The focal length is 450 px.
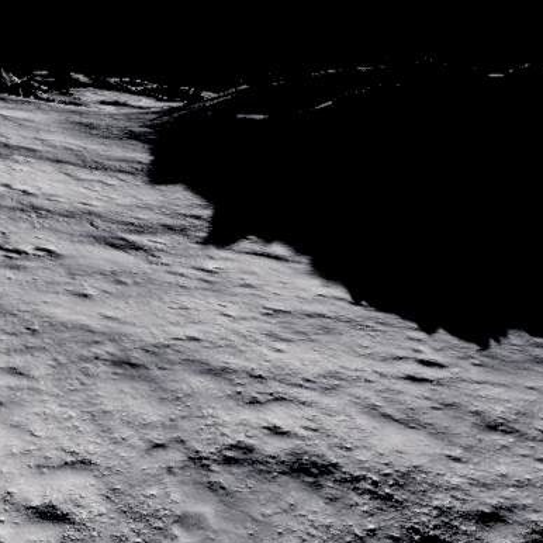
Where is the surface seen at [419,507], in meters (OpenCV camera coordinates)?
(2.49, 3.98, 7.25)

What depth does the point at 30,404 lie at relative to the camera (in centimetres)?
872

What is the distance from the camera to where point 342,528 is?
674 cm

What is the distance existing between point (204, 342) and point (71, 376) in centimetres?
332

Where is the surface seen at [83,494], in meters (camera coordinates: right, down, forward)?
(-2.95, 3.53, 6.90)

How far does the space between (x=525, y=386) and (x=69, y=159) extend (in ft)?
116

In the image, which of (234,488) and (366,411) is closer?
(234,488)

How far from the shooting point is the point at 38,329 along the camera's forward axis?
11.4m

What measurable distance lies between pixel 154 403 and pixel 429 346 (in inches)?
309

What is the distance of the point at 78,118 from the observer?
207 feet

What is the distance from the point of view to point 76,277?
1487 cm

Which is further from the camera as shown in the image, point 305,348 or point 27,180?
point 27,180

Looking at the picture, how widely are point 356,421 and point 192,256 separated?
11.3 metres

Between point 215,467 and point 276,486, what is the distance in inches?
43.7

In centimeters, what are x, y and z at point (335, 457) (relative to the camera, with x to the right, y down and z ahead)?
(120, 352, 818)

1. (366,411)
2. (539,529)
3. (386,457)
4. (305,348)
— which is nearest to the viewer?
(539,529)

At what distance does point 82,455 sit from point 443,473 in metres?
6.51

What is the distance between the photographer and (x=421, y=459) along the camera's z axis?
835 centimetres

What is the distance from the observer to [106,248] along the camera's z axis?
18.1 metres

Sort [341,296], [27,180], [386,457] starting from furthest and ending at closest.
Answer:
[27,180] > [341,296] > [386,457]

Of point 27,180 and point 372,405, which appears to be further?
point 27,180

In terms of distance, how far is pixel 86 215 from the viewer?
22116 mm

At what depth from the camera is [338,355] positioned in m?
12.0
